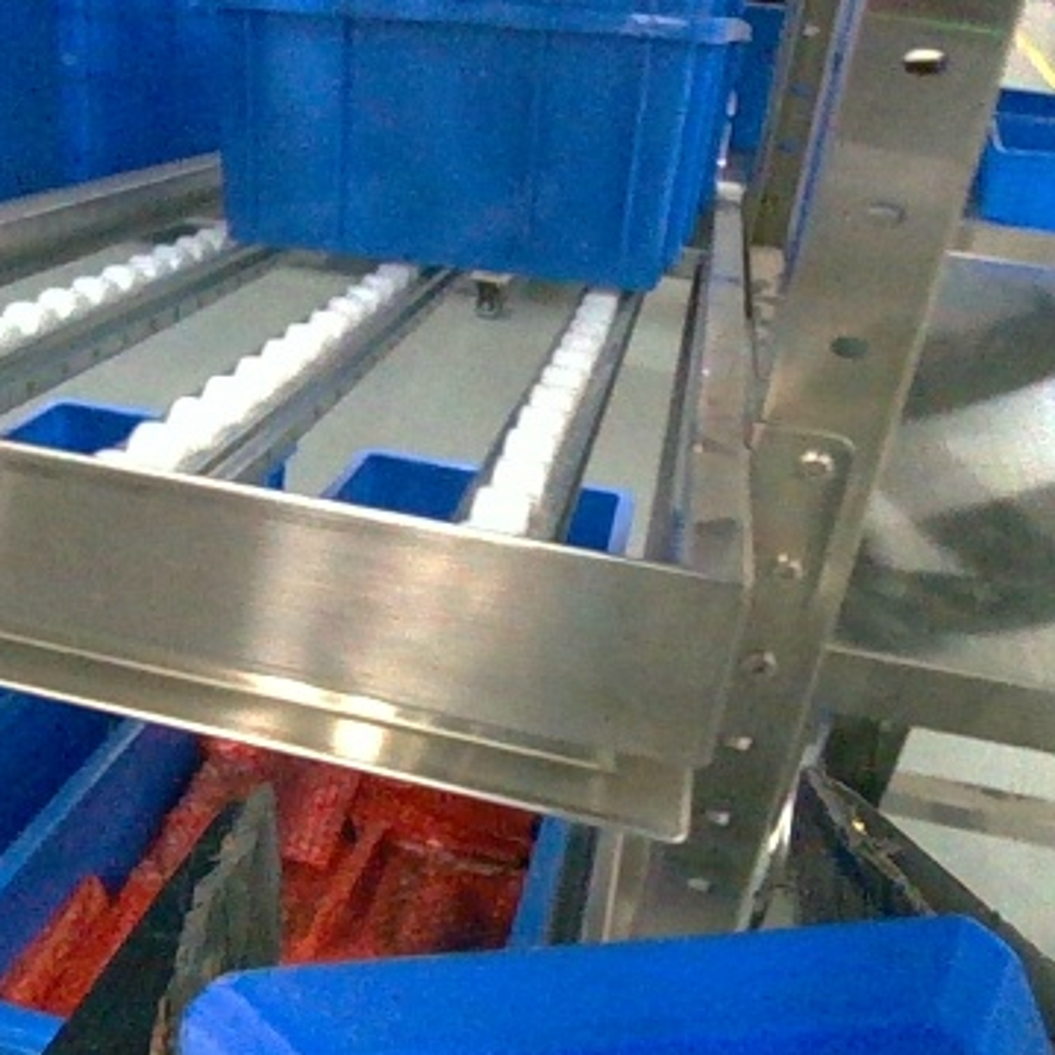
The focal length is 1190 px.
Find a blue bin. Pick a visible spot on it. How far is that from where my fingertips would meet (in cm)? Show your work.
Where the fingertips would meet: pixel (529, 845), depth ≈ 10.0 cm
Blue bin: pixel (480, 30), depth ≈ 74.9 cm
Forward = object depth − fingertip depth = 74.9 − 10.0 = 64.9 cm
Right of the fingertips ≈ 2.6 cm
Down from the fingertips ≈ -37.0 cm
Straight-line distance = √(forward² + right² + down²) = √(64.9² + 2.6² + (-37.0)²) = 74.8 cm
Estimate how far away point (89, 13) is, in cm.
87.8
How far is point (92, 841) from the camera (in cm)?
86.6
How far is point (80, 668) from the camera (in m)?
0.434
